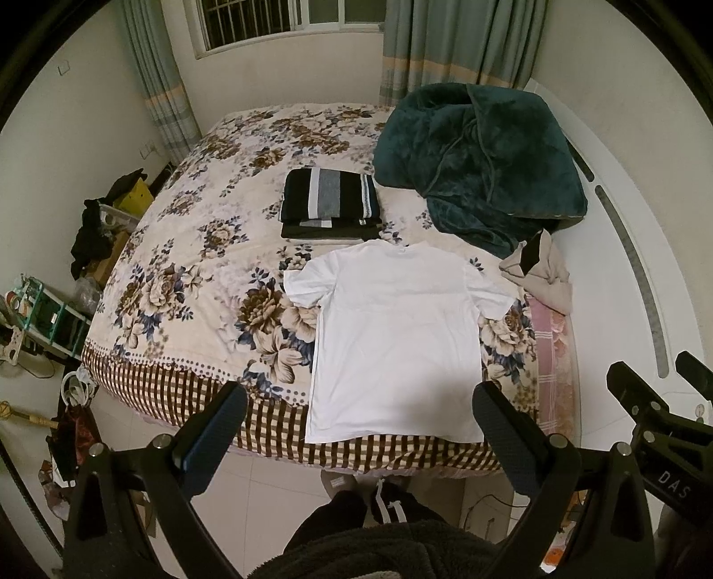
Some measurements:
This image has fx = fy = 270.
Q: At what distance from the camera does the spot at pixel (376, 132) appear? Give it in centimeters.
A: Approximately 114.1 cm.
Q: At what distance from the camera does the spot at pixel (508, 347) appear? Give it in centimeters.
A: Approximately 66.5 cm.
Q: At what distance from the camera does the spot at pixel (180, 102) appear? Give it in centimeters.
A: Approximately 124.2 cm.
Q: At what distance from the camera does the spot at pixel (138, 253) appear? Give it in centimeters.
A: Approximately 84.2 cm.
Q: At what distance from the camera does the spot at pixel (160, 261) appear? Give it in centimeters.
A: Approximately 81.9 cm.
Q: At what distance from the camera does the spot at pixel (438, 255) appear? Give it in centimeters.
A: Approximately 78.6 cm.
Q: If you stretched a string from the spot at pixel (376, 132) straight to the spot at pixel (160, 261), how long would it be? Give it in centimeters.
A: Approximately 112.2 cm.
